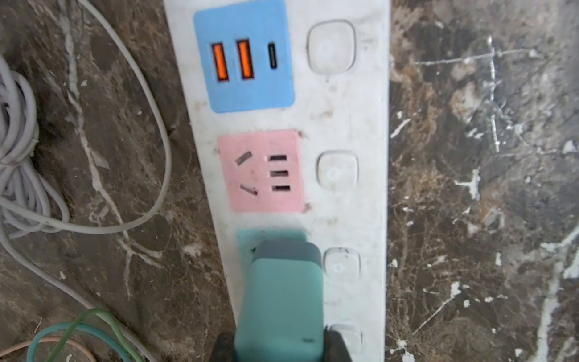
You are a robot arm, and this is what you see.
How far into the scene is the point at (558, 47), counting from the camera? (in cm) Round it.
Estimated at 11 cm.
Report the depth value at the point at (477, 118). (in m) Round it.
The camera is 0.13 m from the point at (477, 118).
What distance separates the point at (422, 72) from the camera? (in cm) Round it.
The camera is 13 cm from the point at (422, 72).
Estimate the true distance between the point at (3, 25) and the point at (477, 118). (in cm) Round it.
I'd say 24 cm.
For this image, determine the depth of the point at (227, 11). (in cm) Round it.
About 10 cm.
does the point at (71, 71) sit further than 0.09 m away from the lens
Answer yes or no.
yes
